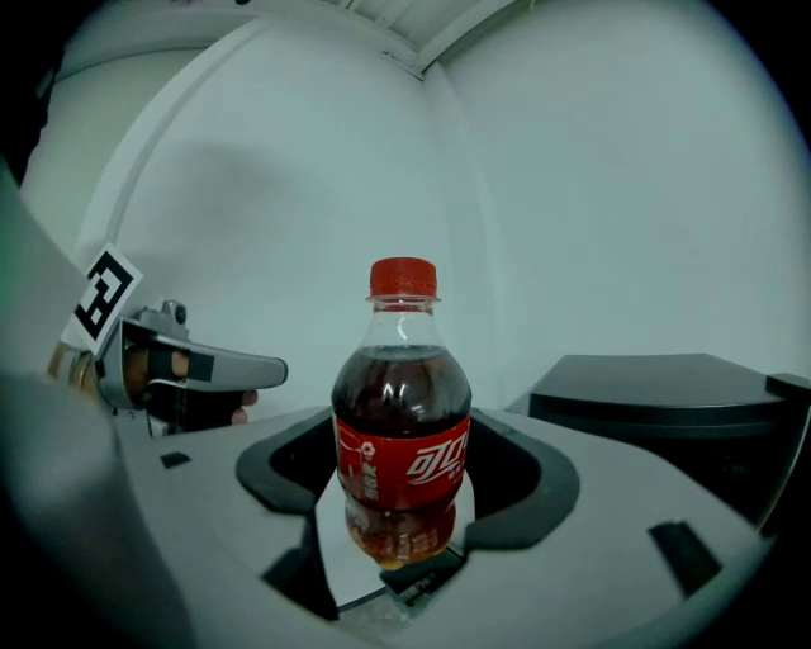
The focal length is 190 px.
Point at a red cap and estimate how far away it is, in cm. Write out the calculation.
Pixel: (395, 275)
Endpoints: (371, 277), (435, 277)
Size in pixels = 435 − 371 = 64 px
Real size ≈ 2.5 cm
Depth = focal length × real size / size in pixels = 190 × 2.5 / 64 = 7.4 cm
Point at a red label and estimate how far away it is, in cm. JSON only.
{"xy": [389, 474], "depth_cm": 5.5}
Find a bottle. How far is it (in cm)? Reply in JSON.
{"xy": [401, 393], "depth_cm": 5.9}
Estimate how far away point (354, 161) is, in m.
0.454
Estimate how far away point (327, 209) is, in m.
0.412
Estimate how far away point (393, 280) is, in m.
0.071
